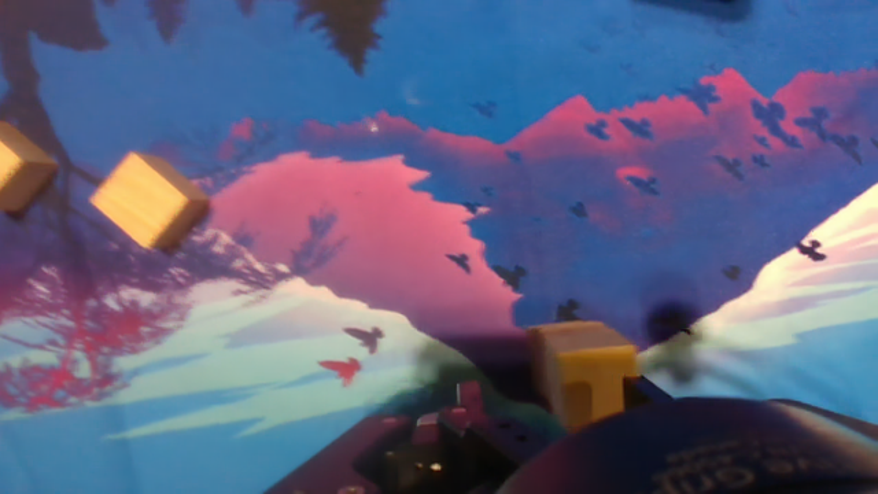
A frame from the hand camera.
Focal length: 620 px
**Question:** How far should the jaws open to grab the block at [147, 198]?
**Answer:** around 42 millimeters

